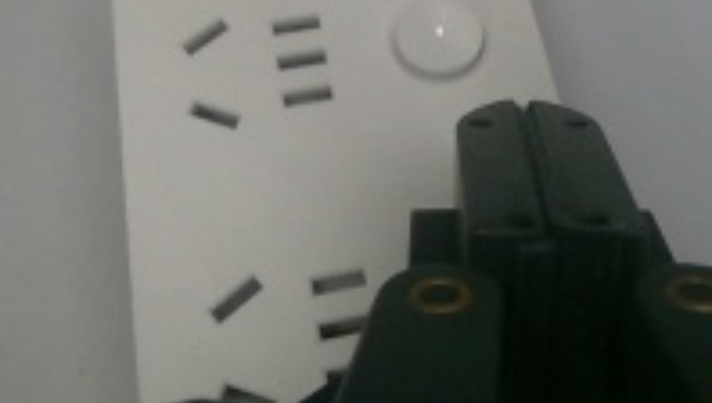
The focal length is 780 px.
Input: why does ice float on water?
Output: Ice is less dense than liquid water, so it floats.
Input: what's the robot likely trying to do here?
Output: Possibly pressing the round button
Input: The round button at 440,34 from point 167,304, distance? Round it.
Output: 6 cm
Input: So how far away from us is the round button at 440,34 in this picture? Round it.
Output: 12 cm
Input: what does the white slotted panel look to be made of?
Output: Probably plastic
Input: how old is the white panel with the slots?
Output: Can't tell its age from the photo.
